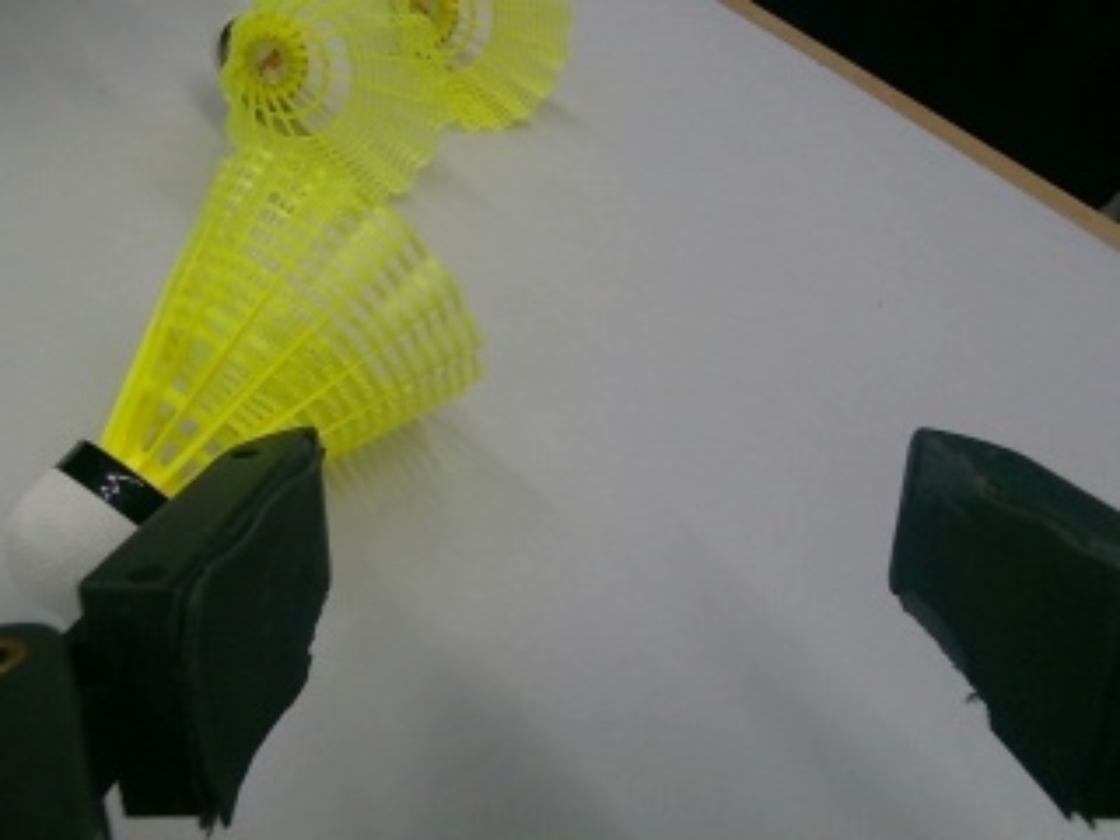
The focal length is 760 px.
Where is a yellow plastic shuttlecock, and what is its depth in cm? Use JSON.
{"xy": [330, 71], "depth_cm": 22.3}
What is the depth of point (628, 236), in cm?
25.2
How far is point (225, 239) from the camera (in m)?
0.131
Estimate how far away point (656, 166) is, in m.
0.290
